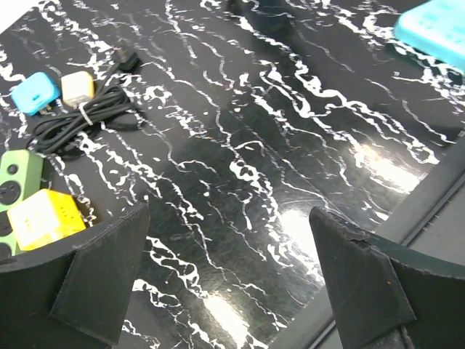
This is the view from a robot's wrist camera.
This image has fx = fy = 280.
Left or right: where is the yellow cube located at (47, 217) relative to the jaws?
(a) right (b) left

(b) left

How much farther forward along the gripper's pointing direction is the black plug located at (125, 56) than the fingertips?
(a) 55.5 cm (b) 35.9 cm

(b) 35.9 cm

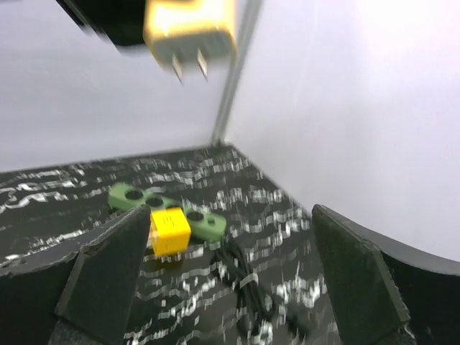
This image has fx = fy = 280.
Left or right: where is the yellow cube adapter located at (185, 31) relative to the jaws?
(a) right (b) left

(b) left

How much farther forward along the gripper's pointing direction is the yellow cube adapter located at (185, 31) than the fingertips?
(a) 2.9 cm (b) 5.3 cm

(b) 5.3 cm

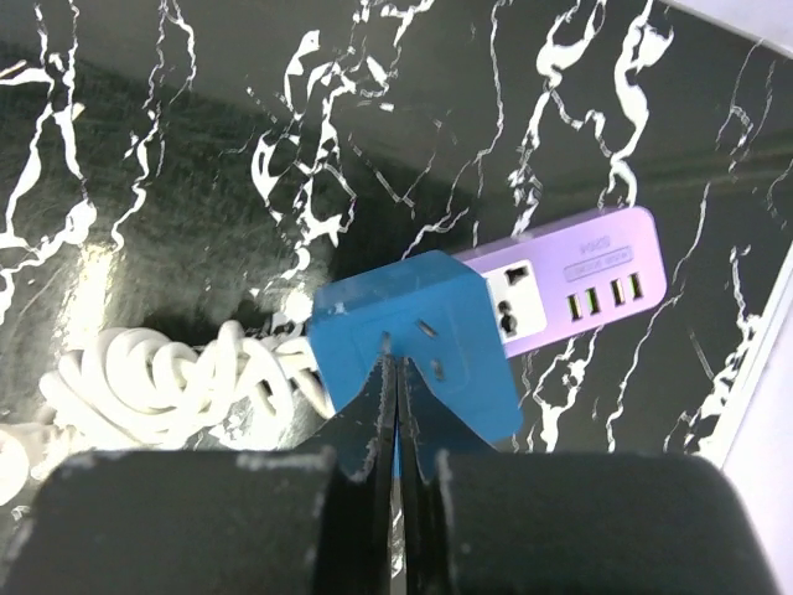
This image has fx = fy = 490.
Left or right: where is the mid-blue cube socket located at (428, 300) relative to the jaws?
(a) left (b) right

(b) right

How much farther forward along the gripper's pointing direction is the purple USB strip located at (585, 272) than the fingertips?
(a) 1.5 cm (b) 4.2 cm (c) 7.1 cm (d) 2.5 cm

(c) 7.1 cm

